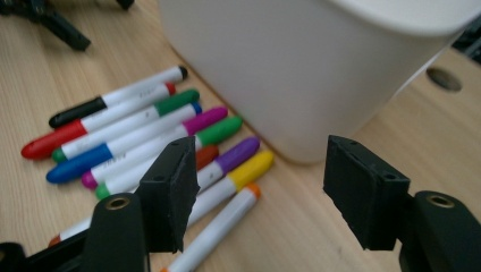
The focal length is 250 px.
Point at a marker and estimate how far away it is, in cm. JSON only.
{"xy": [174, 75], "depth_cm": 25.8}
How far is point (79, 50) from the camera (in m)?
0.275
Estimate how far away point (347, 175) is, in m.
0.085
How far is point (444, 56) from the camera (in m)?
0.372
